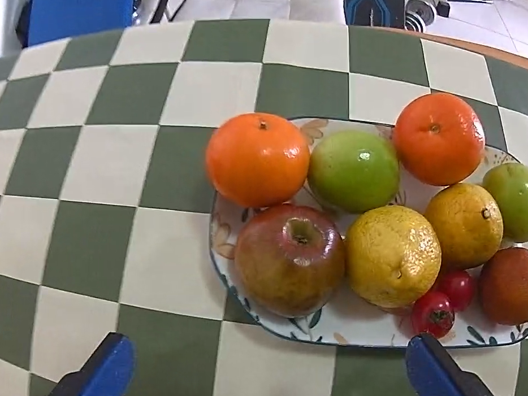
(1) Say the plate at [345, 320] is blown leftward. Does it drift toward the edge or the middle of the image?
[A] the middle [B] the edge
Solution: A
(2) Suppose the photo fades out column by column, beginning on the left. Is the plate at [345, 320] gone before the middle of the picture?
[A] no [B] yes
Solution: A
